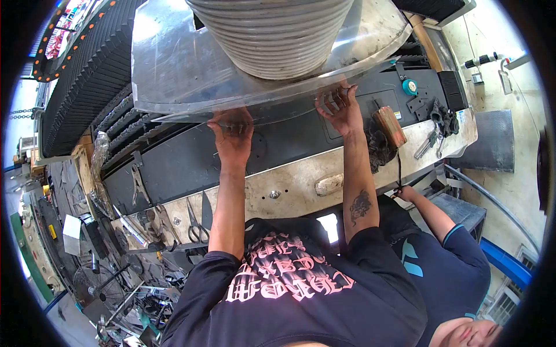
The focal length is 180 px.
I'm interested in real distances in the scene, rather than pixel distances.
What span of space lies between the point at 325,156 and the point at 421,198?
0.490 m

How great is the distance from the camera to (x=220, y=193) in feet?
1.285

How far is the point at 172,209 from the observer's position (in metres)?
0.694

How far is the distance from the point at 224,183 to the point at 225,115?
0.739ft

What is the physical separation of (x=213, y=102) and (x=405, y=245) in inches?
23.85

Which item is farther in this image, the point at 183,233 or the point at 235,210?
the point at 183,233

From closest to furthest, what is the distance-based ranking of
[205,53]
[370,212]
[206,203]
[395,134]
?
[205,53] < [370,212] < [395,134] < [206,203]

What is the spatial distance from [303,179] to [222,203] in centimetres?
34.4

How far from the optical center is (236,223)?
382 millimetres

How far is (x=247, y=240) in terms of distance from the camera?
56.9 centimetres

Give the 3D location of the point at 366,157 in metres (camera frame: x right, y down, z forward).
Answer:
(0.207, -0.031, 0.390)

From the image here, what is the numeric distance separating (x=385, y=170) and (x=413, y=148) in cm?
18.8

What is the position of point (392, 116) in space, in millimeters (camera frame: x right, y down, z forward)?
(443, -211, 576)

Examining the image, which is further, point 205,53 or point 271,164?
point 271,164

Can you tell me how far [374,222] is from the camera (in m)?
0.367

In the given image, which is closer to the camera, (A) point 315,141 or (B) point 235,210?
(B) point 235,210

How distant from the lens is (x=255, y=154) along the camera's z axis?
0.653 meters

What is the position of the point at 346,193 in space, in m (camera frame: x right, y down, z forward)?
(0.162, 0.056, 0.407)

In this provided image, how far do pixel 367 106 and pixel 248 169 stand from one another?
21.46 inches

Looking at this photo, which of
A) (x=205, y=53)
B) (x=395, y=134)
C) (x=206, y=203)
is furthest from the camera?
(x=206, y=203)

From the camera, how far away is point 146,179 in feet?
2.232

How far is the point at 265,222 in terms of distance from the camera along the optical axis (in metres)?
0.599

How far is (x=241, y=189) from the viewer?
15.87 inches
